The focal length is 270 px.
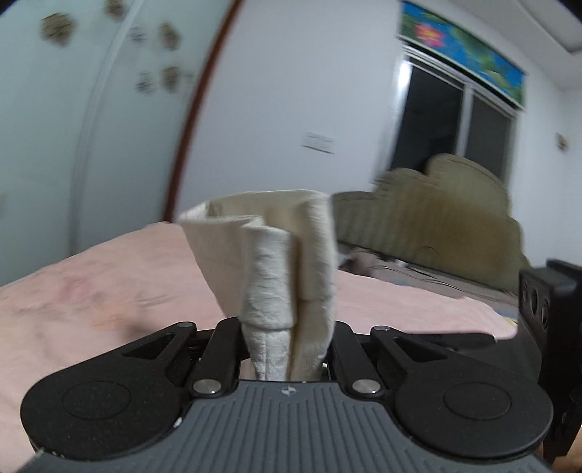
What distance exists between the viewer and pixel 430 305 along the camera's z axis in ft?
2.415

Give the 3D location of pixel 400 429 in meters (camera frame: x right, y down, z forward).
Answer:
(0.024, 0.040, 0.046)

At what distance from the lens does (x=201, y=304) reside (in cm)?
42.3

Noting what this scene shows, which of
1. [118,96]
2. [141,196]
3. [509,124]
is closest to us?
[118,96]

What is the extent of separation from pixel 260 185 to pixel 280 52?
0.847 meters

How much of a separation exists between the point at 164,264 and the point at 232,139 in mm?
1139

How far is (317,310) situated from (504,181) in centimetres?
210.5

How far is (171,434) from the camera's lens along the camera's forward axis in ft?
0.141

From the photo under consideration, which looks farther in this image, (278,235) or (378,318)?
(378,318)

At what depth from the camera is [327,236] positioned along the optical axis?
0.272ft

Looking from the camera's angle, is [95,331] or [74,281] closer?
[95,331]

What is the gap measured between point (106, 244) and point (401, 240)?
142.3cm

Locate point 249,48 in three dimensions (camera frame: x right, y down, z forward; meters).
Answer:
(-0.253, -1.211, 1.329)

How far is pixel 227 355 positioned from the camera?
76mm

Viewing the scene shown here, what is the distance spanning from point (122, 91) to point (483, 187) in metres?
1.943

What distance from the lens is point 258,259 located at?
84 millimetres

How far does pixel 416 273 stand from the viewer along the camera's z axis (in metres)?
1.375

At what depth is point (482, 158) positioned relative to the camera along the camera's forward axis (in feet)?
4.772

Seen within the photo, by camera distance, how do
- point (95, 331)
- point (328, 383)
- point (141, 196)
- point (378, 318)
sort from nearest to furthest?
point (328, 383)
point (95, 331)
point (378, 318)
point (141, 196)

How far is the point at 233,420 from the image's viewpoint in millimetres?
49

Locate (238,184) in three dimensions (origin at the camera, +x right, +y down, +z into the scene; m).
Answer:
(-0.298, -0.349, 1.498)

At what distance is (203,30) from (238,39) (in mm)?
318

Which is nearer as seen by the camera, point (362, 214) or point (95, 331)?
point (95, 331)
